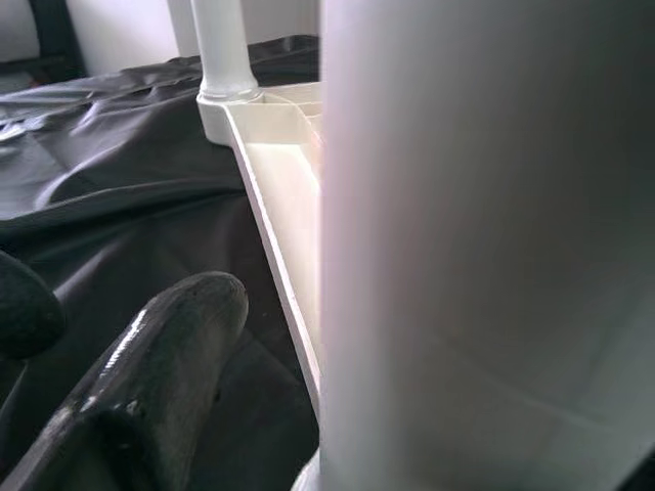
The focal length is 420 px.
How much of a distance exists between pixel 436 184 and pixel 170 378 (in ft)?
0.185

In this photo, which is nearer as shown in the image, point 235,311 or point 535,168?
point 535,168

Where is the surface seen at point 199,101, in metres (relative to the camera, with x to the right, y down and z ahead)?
(-0.095, -0.104, 0.307)

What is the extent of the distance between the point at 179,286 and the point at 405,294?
0.050 meters

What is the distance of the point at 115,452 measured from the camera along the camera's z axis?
58 millimetres

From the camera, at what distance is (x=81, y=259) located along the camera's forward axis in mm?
214

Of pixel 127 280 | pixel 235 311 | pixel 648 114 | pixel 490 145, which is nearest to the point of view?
pixel 648 114

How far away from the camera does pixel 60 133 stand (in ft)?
1.200

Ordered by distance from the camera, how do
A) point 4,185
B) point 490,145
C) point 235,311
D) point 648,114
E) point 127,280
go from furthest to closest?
1. point 4,185
2. point 127,280
3. point 235,311
4. point 490,145
5. point 648,114

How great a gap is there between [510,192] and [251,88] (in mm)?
286

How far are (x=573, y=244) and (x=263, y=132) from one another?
268 mm

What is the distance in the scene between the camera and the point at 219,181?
0.267 m

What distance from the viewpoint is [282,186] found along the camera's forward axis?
24.0cm

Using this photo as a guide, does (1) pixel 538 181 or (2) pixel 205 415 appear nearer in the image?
(1) pixel 538 181

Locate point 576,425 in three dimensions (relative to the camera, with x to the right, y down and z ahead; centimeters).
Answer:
(3.2, 2.3, 5.2)

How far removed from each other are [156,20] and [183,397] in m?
0.990

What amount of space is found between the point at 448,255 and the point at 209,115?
0.945 ft

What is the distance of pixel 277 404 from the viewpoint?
0.445 ft

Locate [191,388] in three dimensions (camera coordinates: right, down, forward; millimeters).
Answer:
(-22, 24, 68)

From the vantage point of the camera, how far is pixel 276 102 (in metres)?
0.301

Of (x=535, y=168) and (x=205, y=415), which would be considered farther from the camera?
(x=205, y=415)

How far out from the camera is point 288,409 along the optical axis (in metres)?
0.134

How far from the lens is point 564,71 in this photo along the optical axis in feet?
0.136
